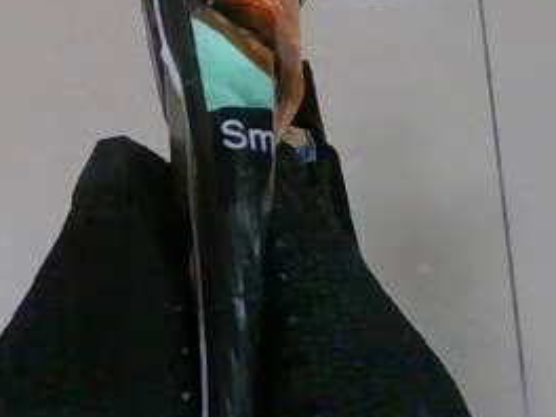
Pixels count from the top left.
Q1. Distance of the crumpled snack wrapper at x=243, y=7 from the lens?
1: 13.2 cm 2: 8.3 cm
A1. 2

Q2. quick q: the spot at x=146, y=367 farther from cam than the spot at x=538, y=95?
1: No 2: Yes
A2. 1

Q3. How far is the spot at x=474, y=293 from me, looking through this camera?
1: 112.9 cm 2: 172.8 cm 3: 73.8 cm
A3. 3

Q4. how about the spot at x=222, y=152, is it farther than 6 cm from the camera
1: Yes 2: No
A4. 1

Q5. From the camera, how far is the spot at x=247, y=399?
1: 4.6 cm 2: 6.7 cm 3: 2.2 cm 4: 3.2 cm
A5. 2

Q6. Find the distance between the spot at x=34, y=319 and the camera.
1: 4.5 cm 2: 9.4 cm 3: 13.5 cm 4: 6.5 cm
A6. 4

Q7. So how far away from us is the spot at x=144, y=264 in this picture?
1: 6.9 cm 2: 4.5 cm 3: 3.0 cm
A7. 1

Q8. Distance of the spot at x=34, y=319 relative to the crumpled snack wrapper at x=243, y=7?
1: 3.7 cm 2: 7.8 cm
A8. 1

